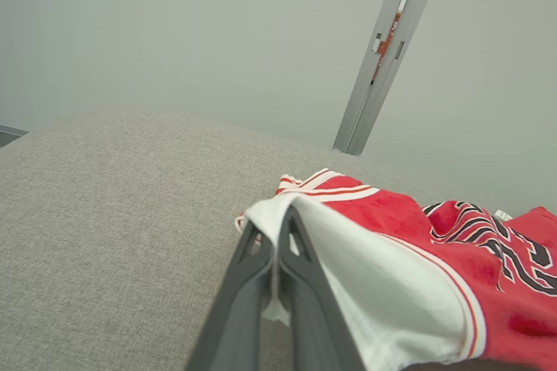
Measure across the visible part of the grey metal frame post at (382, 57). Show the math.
Physical size ≈ 7.3 cm
Edge pixels: (367, 51), (399, 64)
Apparent size = √((399 − 367)² + (64 − 51)²) = 35 px
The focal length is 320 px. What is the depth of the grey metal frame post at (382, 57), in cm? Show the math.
Distance = focal length × physical size / apparent size = 320 × 7.3 / 35 = 66.7 cm
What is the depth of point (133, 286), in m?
0.213
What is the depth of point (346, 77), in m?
0.694
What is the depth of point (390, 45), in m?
0.651
